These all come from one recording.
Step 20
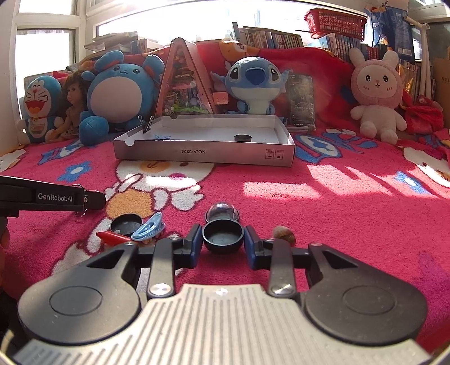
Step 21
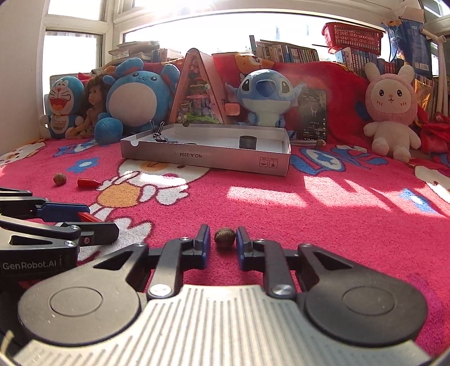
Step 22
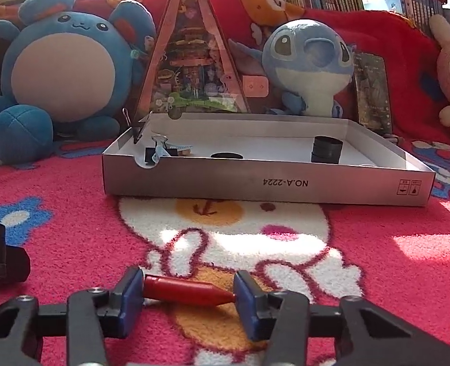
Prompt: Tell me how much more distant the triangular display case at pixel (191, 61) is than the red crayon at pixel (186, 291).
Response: approx. 314 mm

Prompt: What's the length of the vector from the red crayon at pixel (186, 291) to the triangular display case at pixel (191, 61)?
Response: approx. 390 mm

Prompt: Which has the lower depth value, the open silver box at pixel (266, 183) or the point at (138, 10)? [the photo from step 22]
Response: the open silver box at pixel (266, 183)

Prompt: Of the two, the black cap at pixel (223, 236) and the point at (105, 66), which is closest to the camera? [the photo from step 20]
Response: the black cap at pixel (223, 236)

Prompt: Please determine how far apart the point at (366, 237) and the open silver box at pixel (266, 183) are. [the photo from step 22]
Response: approx. 89 mm

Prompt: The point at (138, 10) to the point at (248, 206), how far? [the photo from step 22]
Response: approx. 361 mm

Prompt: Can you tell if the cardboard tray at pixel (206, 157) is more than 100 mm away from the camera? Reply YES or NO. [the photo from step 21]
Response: YES

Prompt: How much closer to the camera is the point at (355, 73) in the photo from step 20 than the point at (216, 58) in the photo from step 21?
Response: 118 mm

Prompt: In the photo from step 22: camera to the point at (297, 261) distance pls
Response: approx. 190 mm

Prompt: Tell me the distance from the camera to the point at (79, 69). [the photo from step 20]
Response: approx. 489 mm

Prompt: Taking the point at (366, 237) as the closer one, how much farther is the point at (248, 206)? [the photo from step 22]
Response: approx. 35 mm

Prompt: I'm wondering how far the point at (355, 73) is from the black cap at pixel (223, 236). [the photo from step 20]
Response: approx. 605 mm

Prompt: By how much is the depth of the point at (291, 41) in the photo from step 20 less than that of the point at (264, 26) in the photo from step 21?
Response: 133 mm

